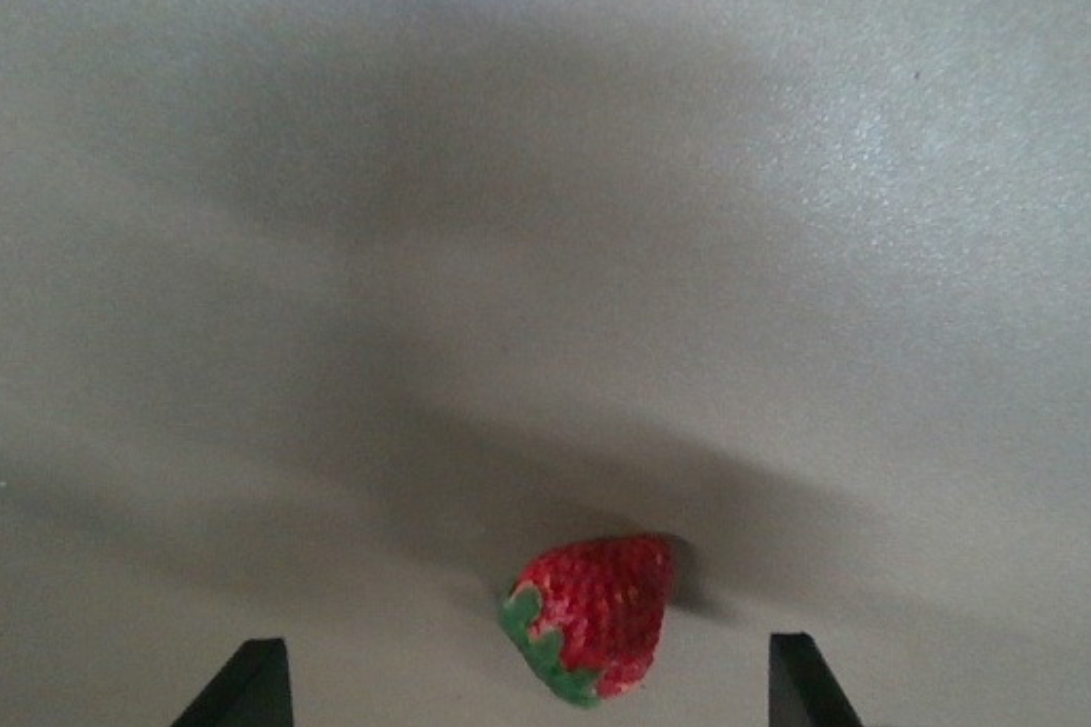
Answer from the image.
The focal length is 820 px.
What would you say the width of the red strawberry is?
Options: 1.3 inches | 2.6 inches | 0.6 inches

1.3 inches

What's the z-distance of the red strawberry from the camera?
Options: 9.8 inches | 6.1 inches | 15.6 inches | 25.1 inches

6.1 inches

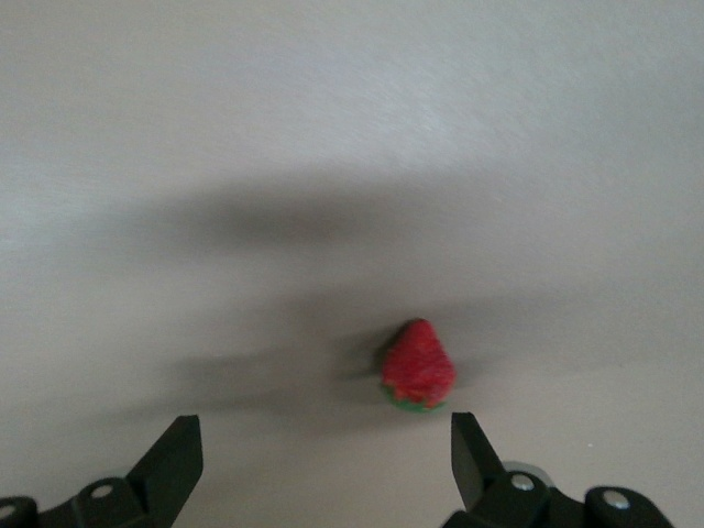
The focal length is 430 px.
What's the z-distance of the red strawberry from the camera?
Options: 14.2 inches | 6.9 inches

6.9 inches

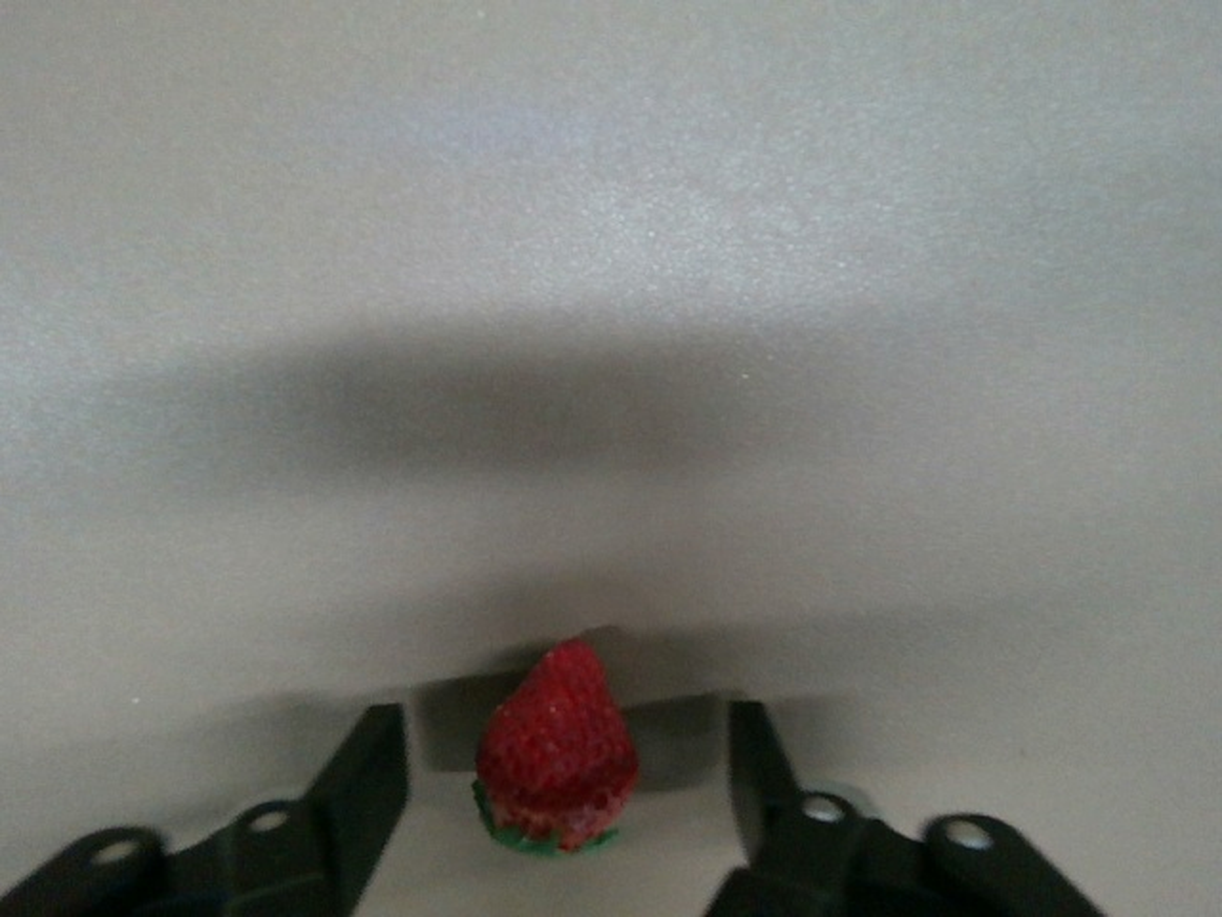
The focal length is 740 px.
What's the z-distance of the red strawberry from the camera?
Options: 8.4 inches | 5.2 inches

5.2 inches

